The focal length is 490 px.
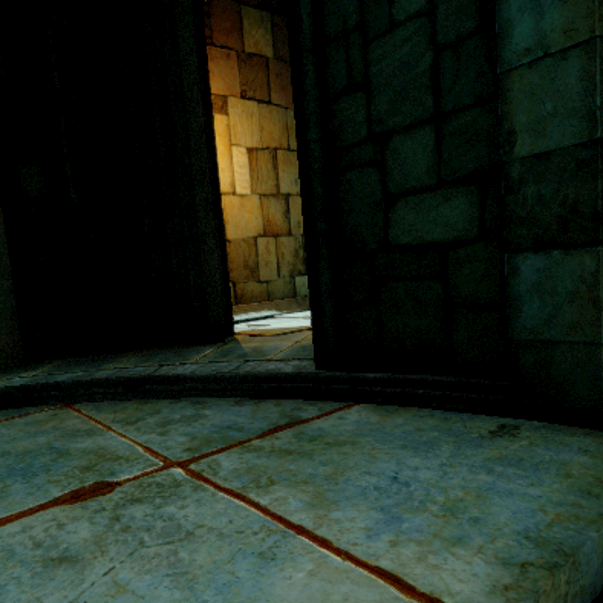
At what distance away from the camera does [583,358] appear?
85.5 inches

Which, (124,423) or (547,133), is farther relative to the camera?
(124,423)

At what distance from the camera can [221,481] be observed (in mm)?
1811

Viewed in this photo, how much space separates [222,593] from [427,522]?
0.64 meters

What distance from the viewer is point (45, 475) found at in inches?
77.4

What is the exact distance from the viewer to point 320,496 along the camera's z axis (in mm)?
1644

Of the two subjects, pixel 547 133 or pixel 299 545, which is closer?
pixel 299 545

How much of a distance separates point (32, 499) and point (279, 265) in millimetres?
6998

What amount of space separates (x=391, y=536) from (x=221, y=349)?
367 cm

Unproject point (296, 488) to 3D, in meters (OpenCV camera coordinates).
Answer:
(-0.03, 0.68, 1.71)

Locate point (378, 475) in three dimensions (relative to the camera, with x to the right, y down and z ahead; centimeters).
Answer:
(27, 64, 179)

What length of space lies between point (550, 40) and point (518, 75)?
0.16m

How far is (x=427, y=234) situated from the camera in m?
2.73

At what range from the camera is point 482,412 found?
7.96ft

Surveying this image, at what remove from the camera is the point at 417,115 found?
271 cm

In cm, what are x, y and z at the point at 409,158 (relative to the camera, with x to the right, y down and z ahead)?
(56, -76, 276)

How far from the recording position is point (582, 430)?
7.01 ft

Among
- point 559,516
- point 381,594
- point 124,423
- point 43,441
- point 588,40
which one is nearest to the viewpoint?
point 381,594

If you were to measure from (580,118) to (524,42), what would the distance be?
1.40 ft

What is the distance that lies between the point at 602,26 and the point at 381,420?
1.84 m

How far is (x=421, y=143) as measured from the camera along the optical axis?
270 cm

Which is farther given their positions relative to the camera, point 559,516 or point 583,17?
point 583,17

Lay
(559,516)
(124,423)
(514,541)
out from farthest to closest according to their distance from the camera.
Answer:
(124,423) > (559,516) > (514,541)
